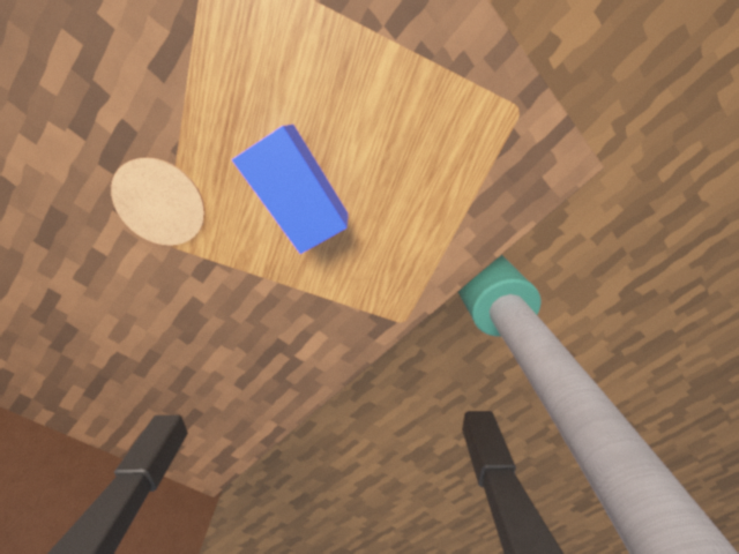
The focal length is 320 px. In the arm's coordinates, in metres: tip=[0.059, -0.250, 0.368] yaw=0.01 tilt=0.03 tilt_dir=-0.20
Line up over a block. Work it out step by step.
Block: at (293, 187)
Where the gripper would land: (348, 205)
Error right in the picture ≈ -0.050 m
Error up in the picture ≈ 0.032 m
Picture right, in the arm's axes = (cos(yaw), sin(yaw)) = (cos(0.01), sin(0.01)) = (1.000, 0.010)
Picture up, in the arm's axes = (-sin(yaw), cos(yaw)) = (-0.010, 1.000)
Move = error right · picture right + error up · picture up = -0.050 · (1.000, 0.010) + 0.032 · (-0.010, 1.000) = (-0.050, 0.032) m
New position = tip + move = (0.059, -0.250) + (-0.050, 0.032) = (0.009, -0.218) m
Length of the move = √((-0.050)² + 0.032²) = 0.059 m
Lined up before the move (within 0.02 m)? 0.059 ≥ 0.02, so no
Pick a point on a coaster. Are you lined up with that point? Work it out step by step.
Coaster: at (158, 201)
Where the gripper would land: (348, 205)
Error right in the picture ≈ -0.214 m
Error up in the picture ≈ 0.009 m
Picture right, in the arm's axes = (cos(yaw), sin(yaw)) = (cos(0.01), sin(0.01)) = (1.000, 0.010)
Picture up, in the arm's axes = (-sin(yaw), cos(yaw)) = (-0.010, 1.000)
Move = error right · picture right + error up · picture up = -0.214 · (1.000, 0.010) + 0.009 · (-0.010, 1.000) = (-0.214, 0.007) m
New position = tip + move = (0.059, -0.250) + (-0.214, 0.007) = (-0.155, -0.243) m
Length of the move = √((-0.214)² + 0.007²) = 0.214 m
Lined up (within 0.02 m)? 0.214 ≥ 0.02, so no
